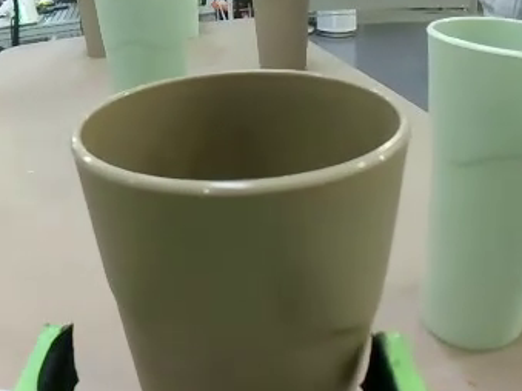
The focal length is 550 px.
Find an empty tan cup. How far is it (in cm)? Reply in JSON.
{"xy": [239, 260], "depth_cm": 11.3}
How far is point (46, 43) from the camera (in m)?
1.143
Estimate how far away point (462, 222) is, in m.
0.237
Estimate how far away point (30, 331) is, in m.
0.308
